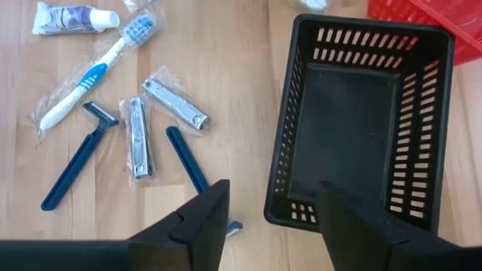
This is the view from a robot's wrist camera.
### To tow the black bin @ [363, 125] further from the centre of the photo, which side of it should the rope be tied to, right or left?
Right.

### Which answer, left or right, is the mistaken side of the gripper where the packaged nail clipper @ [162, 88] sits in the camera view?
Right.

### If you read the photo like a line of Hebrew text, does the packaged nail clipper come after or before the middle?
After.

